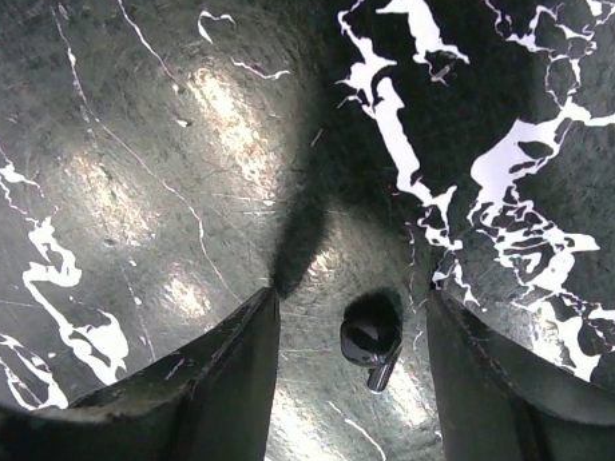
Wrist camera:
What is the depth value of the surface at (404,98)? Use mm. Answer in JSON. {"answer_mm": 121}
What is the depth value of the surface at (514,389)? Use mm. Answer in JSON. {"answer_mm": 75}
What is the depth value of the surface at (369,206)? Use mm. Answer in JSON. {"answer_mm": 137}
What is the depth value of the surface at (318,219)? Use mm. Answer in JSON. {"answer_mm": 141}
What is the depth value of the surface at (183,116)? Use mm. Answer in JSON. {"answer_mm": 132}
What is the depth value of the surface at (584,400)? Use mm. Answer in JSON. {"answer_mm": 69}
How far off is the surface at (518,433) from whoever took this picture? Use mm. Answer in JSON. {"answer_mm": 62}
Give me the direct distance from the surface at (183,116) to the surface at (318,219). Use mm. Answer in JSON. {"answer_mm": 43}
